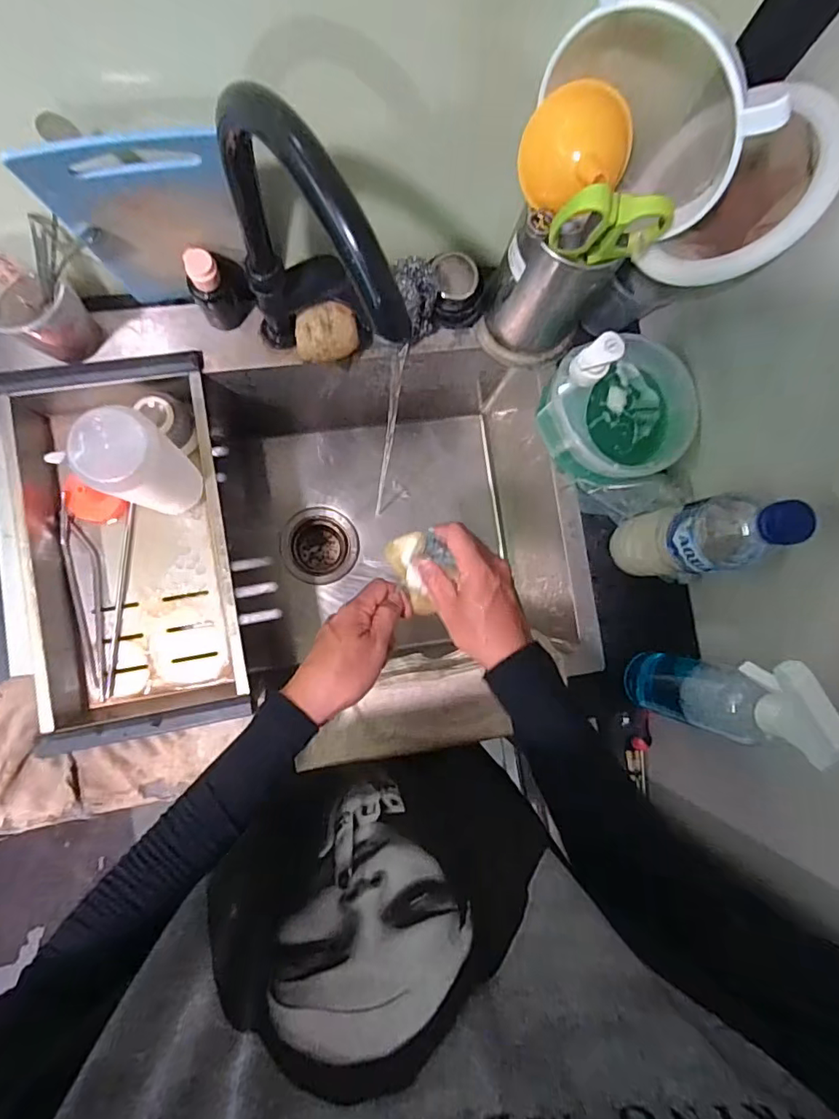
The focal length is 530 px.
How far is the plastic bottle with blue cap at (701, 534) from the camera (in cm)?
47.7
